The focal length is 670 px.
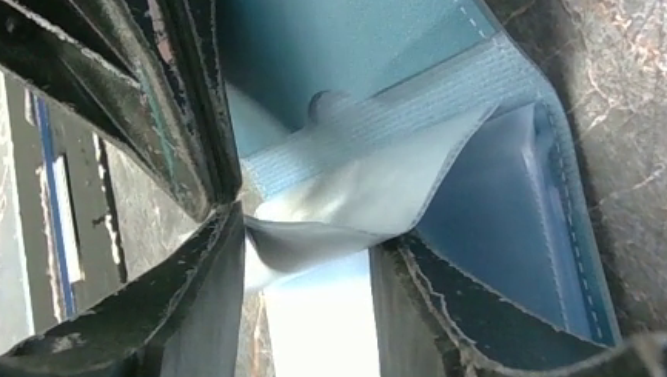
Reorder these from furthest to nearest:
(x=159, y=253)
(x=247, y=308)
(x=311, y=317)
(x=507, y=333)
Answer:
(x=159, y=253) → (x=247, y=308) → (x=311, y=317) → (x=507, y=333)

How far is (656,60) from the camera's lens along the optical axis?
0.403ft

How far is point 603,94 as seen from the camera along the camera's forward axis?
0.429ft

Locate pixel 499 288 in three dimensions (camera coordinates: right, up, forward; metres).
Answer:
(0.035, -0.021, 0.142)

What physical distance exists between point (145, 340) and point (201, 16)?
98 mm

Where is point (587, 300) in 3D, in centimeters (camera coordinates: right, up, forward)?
(4.9, -2.2, 13.3)

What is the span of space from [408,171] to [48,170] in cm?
27.6

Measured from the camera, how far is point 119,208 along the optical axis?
0.977ft

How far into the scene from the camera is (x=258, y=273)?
17.1 centimetres

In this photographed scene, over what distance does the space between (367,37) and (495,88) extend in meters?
0.04

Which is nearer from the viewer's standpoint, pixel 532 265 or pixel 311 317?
pixel 532 265

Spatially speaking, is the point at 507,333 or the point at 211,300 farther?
the point at 211,300

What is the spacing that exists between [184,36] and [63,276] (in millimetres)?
233

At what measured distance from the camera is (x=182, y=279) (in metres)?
0.10

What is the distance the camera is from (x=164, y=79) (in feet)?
0.49

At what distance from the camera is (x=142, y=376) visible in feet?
0.20

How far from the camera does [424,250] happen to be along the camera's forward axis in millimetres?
113

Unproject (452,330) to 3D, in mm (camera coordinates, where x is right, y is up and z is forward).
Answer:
(14, -16, 80)

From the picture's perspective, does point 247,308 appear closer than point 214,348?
No

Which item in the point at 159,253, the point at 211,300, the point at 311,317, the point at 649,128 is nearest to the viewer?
the point at 211,300

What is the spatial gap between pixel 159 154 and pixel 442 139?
6.9 cm

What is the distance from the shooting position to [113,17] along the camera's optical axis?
143 mm

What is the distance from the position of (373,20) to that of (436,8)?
1.8cm
